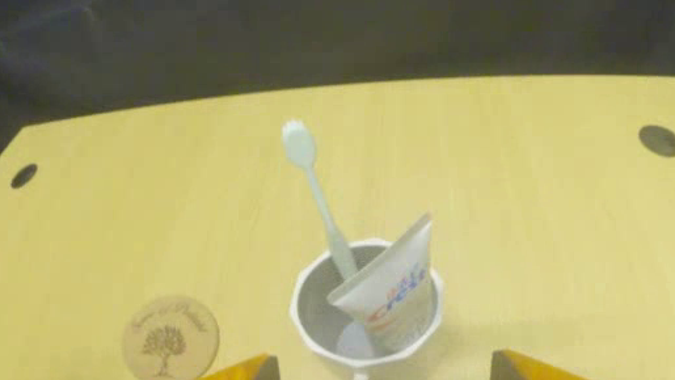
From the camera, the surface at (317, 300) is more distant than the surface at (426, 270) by 3.1 inches.
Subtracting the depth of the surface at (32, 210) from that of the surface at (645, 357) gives -9.9 inches.
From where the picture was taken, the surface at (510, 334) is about 10.2 inches away.
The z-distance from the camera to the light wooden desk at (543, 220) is 12.8 inches.
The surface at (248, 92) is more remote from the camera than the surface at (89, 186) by 6.9 inches.
